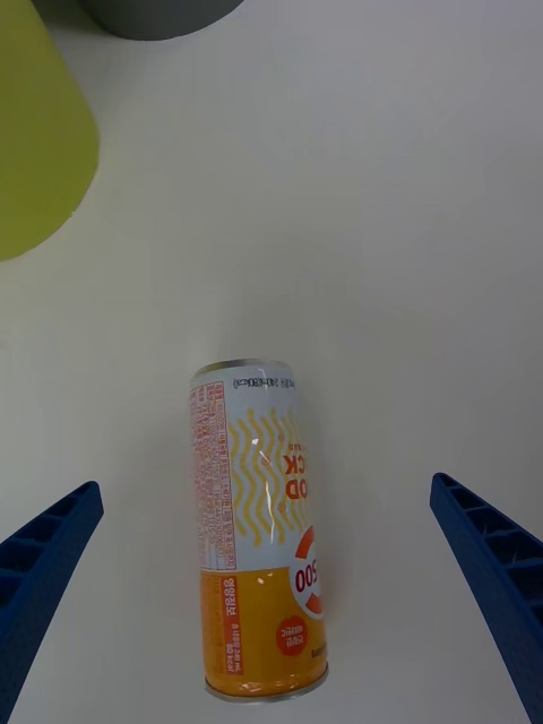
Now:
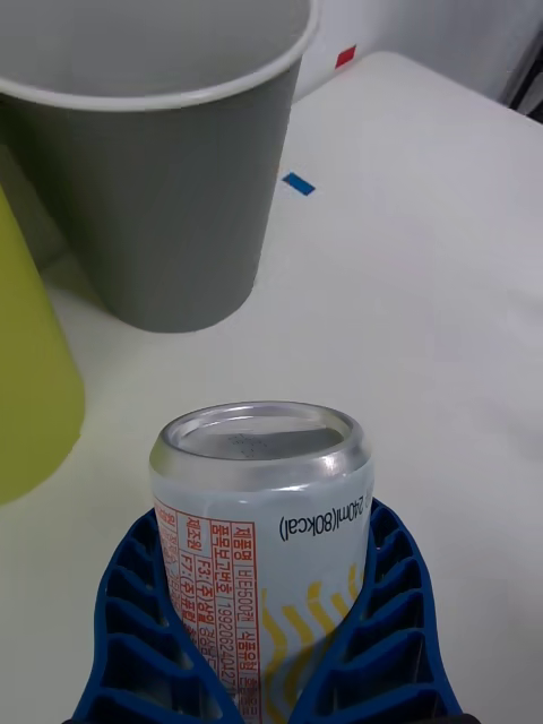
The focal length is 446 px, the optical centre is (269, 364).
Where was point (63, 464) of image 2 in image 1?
[88, 195]
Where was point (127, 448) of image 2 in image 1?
[152, 165]
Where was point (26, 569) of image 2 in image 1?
[70, 298]
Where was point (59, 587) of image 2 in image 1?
[106, 309]
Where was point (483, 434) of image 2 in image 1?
out of view
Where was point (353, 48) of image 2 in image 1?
out of view
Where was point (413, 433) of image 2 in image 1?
[519, 63]
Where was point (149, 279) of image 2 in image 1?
out of view
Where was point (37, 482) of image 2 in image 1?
[63, 215]
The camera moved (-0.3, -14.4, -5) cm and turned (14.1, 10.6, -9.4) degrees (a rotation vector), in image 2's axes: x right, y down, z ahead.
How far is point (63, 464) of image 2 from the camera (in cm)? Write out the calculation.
In image 1: (88, 195)
Lens distortion: small
Without the rotation = (88, 195) rotated by (-14.1, -10.6, 9.4) degrees = (23, 269)
Disparity in y = 269 − 464 = -195 px
Pixels from centre = 269 − 364 = -95 px
Depth = (focal length × move down − pixels from centre × move ahead) / disparity = (446 × (-14.4) − (-95) × (-5)) / (-195) = (-6422.4 − 475) / (-195) = -6897.4 / (-195) = 35.4 cm
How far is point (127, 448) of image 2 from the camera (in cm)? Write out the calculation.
In image 1: (152, 165)
Lens distortion: small
Without the rotation = (152, 165) rotated by (-14.1, -10.6, 9.4) degrees = (98, 256)
Disparity in y = 256 − 448 = -192 px
Pixels from centre = 256 − 364 = -108 px
Depth = (focal length × move down − pixels from centre × move ahead) / disparity = (446 × (-14.4) − (-108) × (-5)) / (-192) = (-6422.4 − 540) / (-192) = -6962.4 / (-192) = 36.3 cm
